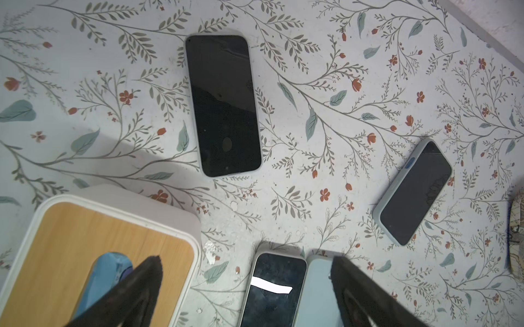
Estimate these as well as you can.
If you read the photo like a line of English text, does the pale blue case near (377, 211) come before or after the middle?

after

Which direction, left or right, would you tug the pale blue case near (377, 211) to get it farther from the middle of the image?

right

